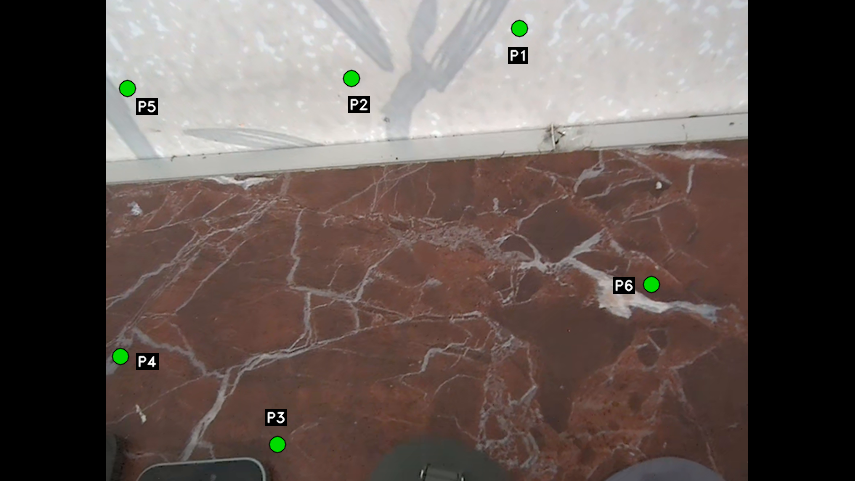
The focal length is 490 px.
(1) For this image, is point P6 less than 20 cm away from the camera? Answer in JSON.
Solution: {"estimate": false}
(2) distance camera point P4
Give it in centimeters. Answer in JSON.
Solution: {"estimate_cm": 29.9}
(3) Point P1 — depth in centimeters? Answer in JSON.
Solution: {"estimate_cm": 30.9}
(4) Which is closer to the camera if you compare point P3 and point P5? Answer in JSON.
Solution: {"estimate": "point P3"}
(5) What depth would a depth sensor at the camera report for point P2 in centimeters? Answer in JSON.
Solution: {"estimate_cm": 34.1}
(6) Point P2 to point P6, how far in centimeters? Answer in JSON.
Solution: {"estimate_cm": 22.9}
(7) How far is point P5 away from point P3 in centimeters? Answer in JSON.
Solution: {"estimate_cm": 25.6}
